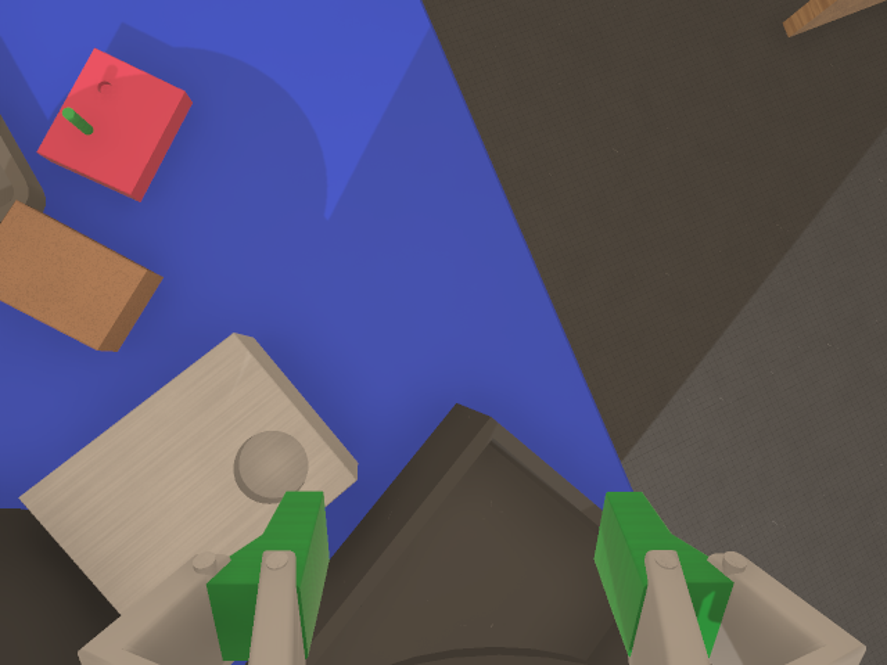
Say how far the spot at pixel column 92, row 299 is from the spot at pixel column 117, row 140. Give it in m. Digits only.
0.08

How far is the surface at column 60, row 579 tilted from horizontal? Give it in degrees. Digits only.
87

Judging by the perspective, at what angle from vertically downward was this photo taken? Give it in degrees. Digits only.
9

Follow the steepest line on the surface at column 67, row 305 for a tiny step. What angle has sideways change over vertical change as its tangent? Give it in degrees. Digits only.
90

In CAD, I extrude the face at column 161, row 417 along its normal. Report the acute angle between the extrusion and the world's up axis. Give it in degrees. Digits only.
0

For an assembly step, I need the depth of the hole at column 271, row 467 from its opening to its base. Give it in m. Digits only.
0.01

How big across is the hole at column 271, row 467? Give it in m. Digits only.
0.03

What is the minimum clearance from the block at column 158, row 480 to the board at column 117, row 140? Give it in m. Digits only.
0.09

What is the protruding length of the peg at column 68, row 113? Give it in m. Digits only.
0.02

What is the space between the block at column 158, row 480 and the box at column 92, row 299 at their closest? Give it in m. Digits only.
0.04

